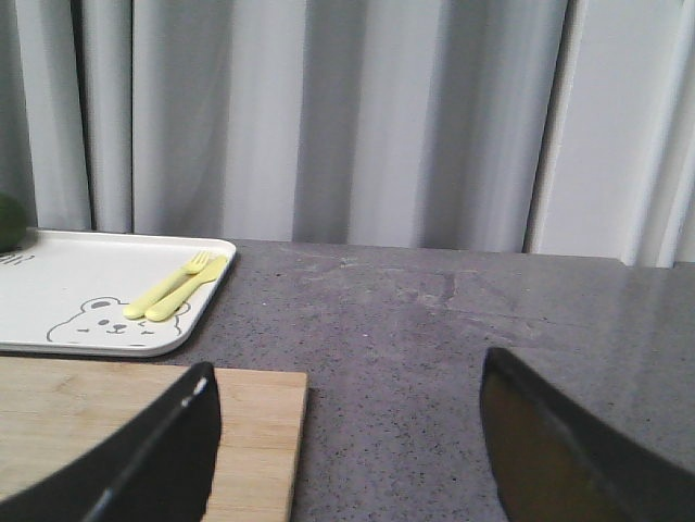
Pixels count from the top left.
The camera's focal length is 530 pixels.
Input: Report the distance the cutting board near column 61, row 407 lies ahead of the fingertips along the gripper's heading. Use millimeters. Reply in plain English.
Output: The cutting board near column 61, row 407: 206 mm.
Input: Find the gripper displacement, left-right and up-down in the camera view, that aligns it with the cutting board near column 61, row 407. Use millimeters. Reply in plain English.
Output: 197 mm to the left and 158 mm down, roughly.
